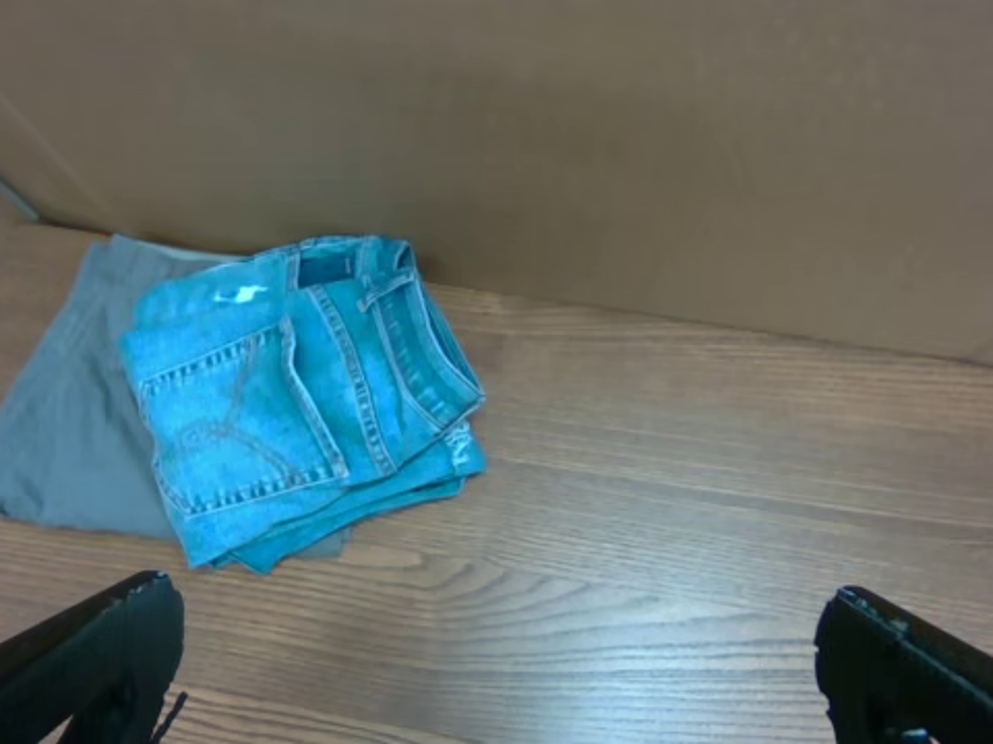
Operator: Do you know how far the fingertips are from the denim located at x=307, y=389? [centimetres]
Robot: 42.6 centimetres
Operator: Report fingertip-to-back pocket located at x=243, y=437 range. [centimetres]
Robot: 43.9 centimetres
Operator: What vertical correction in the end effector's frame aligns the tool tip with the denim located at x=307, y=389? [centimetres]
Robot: 15.6 centimetres down
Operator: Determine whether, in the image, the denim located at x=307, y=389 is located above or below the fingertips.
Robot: above
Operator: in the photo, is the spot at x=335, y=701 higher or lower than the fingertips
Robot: lower
